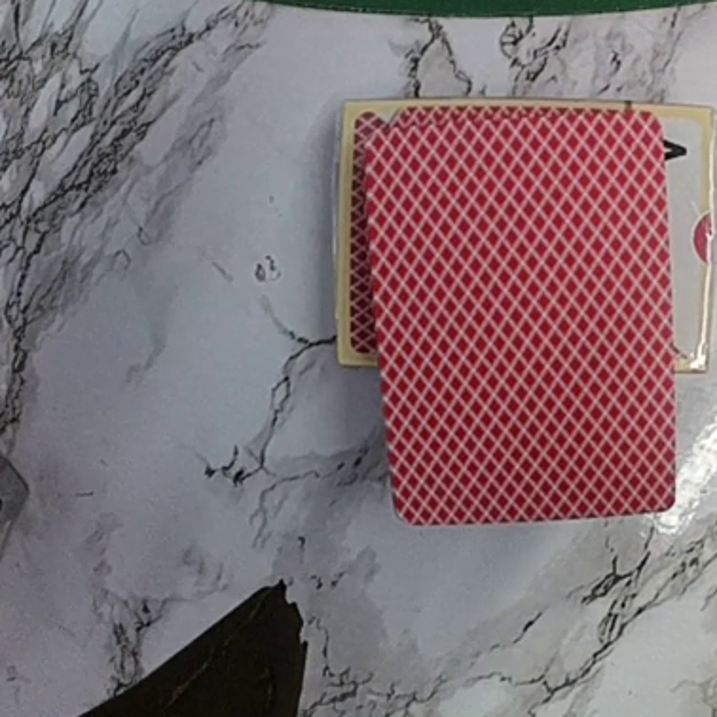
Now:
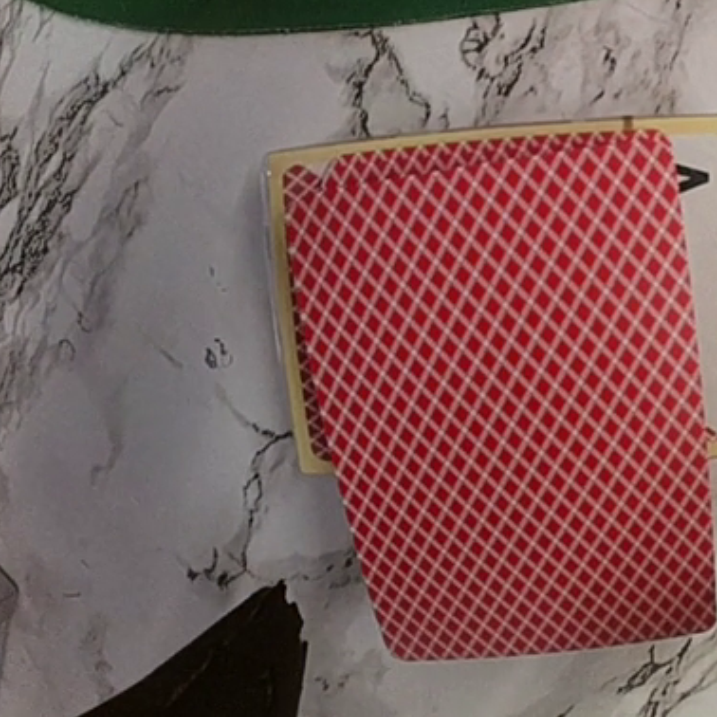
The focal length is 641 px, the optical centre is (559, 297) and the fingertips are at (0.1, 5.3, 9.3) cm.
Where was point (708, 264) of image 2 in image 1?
[682, 217]
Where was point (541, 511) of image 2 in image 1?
[533, 402]
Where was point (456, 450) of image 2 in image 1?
[471, 347]
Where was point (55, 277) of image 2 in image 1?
[121, 195]
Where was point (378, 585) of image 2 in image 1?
[400, 450]
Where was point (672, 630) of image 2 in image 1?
[638, 507]
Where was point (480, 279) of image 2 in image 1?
[504, 216]
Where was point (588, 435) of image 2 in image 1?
[574, 342]
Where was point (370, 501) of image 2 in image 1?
[397, 387]
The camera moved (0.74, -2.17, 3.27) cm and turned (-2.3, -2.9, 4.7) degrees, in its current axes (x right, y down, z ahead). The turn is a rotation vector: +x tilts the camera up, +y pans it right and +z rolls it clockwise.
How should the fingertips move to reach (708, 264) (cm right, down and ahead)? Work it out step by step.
Same point in image 1: (682, 217)
Lens distortion: small
Corrected for the turn = (682, 217) rotated by (2.3, 2.9, -4.7) degrees = (709, 178)
Parallax in y = 178 - 264 = -86 px
Pixels from centre = 178 - 297 = -119 px
Depth = (focal length * move down - pixels from centre * move ahead) / parallax = (641 * (-2.17) - (-119) * 3.27) / (-86) = (-1390.97 - (-389.13)) / (-86) = -1001.84 / (-86) = 11.6 cm
Right of the camera = (x - centre x) * depth / focal length = (708 - 559) * 11.6 / 641 = 2.7 cm
Down from the camera = (y - centre y) * depth / focal length = (264 - 297) * 11.6 / 641 = -0.6 cm
From the fingertips = (right, down, depth) - fingertips = (2.7, -0.6, 11.6) - (0.1, 5.3, 9.3) = (2.6, -5.9, 2.3) cm
Is that point where the fingertips would close? no
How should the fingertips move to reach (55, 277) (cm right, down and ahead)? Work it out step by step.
Same point in image 1: (121, 195)
Lens distortion: too large to triangulate
Depth by eye ≈ 13.5 cm
Right of the camera ≈ -13.5 cm
Down from the camera ≈ -0.5 cm
From the fingertips = (right, down, depth) - fingertips = (-13.5, -0.5, 13.5) - (0.1, 5.3, 9.3) = (-13.6, -5.8, 4.2) cm
Is that point where the fingertips would close? no
